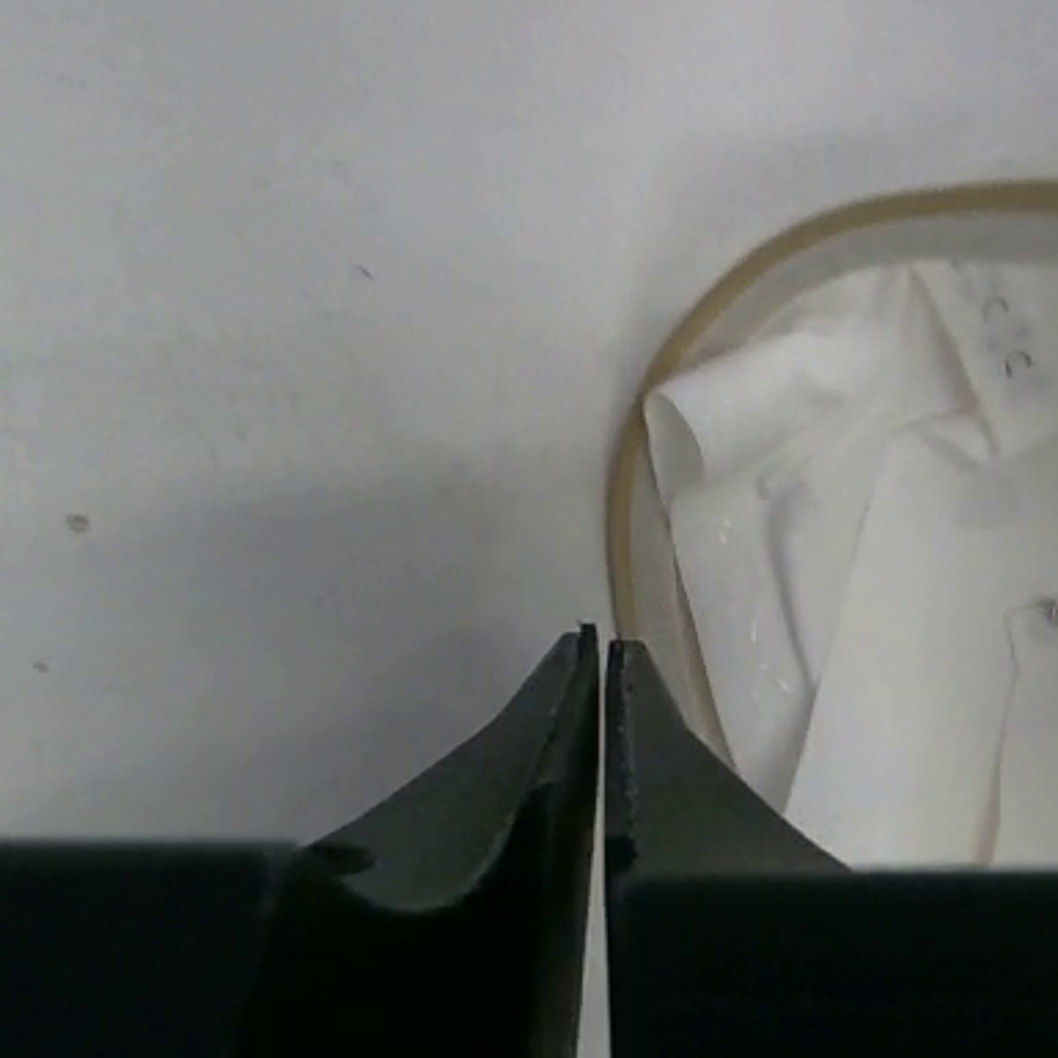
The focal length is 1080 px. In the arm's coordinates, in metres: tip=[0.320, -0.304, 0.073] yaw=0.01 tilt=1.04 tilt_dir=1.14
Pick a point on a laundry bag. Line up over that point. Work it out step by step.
Laundry bag: at (968, 652)
Where the gripper would land: (423, 626)
Offset right in the image ≈ 0.137 m
Offset up in the image ≈ -0.010 m
Image right, in the arm's axes = (cos(yaw), sin(yaw)) = (cos(0.01), sin(0.01)) = (1.000, 0.010)
Image up, in the arm's axes = (-sin(yaw), cos(yaw)) = (-0.010, 1.000)
Move = offset right × image right + offset up × image up = 0.137 × (1.000, 0.010) + (-0.010) × (-0.010, 1.000) = (0.137, -0.009) m
Goal = tip + move = (0.320, -0.304) + (0.137, -0.009) = (0.457, -0.313) m
Length of the move = √(0.137² + (-0.009)²) = 0.137 m
Lined up before moving (within 0.02 m)? 0.137 ≥ 0.02, so no
